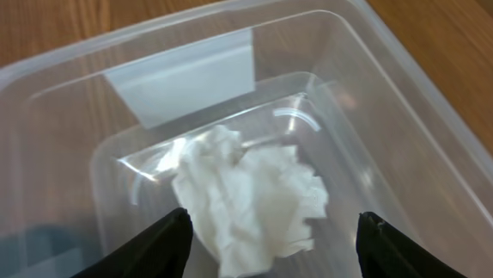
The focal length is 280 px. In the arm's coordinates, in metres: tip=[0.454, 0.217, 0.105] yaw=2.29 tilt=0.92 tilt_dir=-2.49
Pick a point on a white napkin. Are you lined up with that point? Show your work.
White napkin: pixel (239, 211)
Spot straight below the gripper: (261, 239)
Gap right in the image ≈ -0.014 m
Gap up in the image ≈ 0.016 m
Image right, in the arm's axes = (cos(yaw), sin(yaw)) = (cos(2.29), sin(2.29)) = (-0.659, 0.752)
Image up, in the arm's axes = (-sin(yaw), cos(yaw)) = (-0.752, -0.659)
Move = gap right · image right + gap up · image up = -0.014 · (-0.659, 0.752) + 0.016 · (-0.752, -0.659) = (-0.003, -0.021) m
New position = tip + move = (0.454, 0.217) + (-0.003, -0.021) = (0.451, 0.196) m
Distance to move = √((-0.003)² + (-0.021)²) = 0.021 m
Lined up (within 0.02 m)? 0.021 ≥ 0.02, so no
